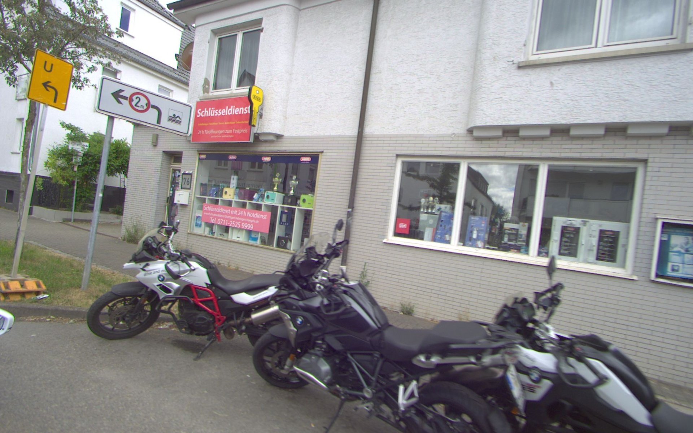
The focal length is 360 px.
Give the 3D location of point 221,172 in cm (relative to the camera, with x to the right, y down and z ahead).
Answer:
(-358, -146, 1006)

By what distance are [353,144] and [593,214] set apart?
5.36 m

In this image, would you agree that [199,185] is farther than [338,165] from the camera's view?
Yes

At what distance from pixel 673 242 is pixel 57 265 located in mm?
9406

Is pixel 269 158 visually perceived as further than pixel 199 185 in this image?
No

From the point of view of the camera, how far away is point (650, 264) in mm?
4543

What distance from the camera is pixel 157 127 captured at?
5.39 meters

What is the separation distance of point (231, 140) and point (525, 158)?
6.06 meters

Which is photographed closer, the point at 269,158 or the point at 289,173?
the point at 269,158

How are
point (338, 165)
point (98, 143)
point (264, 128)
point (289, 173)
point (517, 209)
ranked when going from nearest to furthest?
point (338, 165)
point (264, 128)
point (517, 209)
point (289, 173)
point (98, 143)

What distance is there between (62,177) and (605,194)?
1731cm

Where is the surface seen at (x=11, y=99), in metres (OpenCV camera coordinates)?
(-14.70, -5.35, 15.56)

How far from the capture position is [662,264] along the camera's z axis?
14.9 ft

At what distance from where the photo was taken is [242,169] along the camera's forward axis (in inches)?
433

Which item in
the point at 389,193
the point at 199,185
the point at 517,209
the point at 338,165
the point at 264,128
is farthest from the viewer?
the point at 199,185

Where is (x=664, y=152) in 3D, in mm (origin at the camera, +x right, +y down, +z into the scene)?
(4031, -907, 4539)

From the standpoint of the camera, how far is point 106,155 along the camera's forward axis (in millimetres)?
13748

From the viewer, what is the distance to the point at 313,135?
7359 mm

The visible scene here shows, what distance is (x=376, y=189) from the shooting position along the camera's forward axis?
6512 mm

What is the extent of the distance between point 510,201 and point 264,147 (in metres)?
5.88

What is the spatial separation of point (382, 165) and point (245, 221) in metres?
3.55

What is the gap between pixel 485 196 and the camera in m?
8.70

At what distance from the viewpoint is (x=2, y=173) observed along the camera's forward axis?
613 inches
